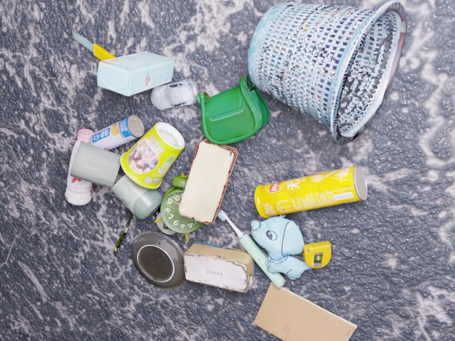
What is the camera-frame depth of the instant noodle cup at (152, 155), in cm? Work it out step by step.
Edges: (169, 124), (133, 181)
Real span parallel to the image plane ≈ 15.2 cm
Span in pixels = sqrt((169 - 133)^2 + (181 - 124)^2) = 67 px
Focal length ≈ 510 px
Depth = focal length * real span / span in pixels = 510 * 15.2 / 67 = 115.7 cm
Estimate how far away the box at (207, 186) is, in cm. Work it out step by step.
Edges: (221, 145), (196, 221)
Real span parallel to the image plane ≈ 17.0 cm
Span in pixels = sqrt((221 - 196)^2 + (221 - 145)^2) = 80 px
Depth = focal length * real span / span in pixels = 510 * 17.0 / 80 = 108.4 cm
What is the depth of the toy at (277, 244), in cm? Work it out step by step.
Edges: (268, 217), (298, 278)
Real span parallel to the image plane ≈ 14.8 cm
Span in pixels = sqrt((298 - 268)^2 + (278 - 217)^2) = 68 px
Depth = focal length * real span / span in pixels = 510 * 14.8 / 68 = 111.0 cm
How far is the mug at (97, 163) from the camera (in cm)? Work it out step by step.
Edges: (71, 157), (118, 171)
Real span parallel to the image plane ≈ 11.9 cm
Span in pixels = sqrt((118 - 71)^2 + (171 - 157)^2) = 49 px
Depth = focal length * real span / span in pixels = 510 * 11.9 / 49 = 123.9 cm
